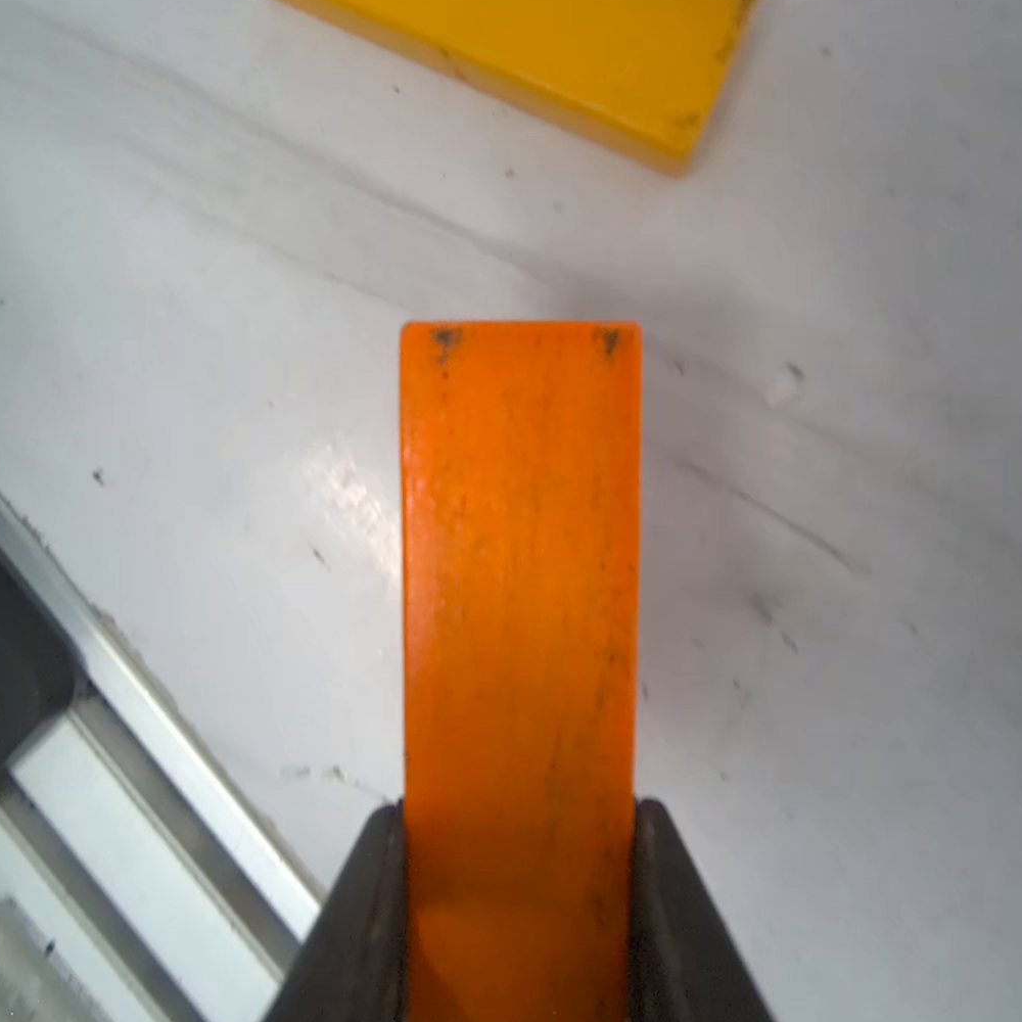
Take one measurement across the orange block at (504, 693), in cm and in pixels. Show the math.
True size: about 2.7 cm
Edges: (405, 693), (635, 693)
Size in pixels = 635 - 405 = 230 px
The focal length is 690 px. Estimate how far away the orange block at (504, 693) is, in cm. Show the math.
Depth = focal length * true size / size in pixels = 690 * 2.7 / 230 = 8.1 cm
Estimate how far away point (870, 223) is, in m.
0.122
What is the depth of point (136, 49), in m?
0.136
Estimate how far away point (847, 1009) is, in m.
0.132
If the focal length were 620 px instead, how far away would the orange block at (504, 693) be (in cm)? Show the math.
Depth = focal length * true size / size in pixels = 620 * 2.7 / 230 = 7.3 cm
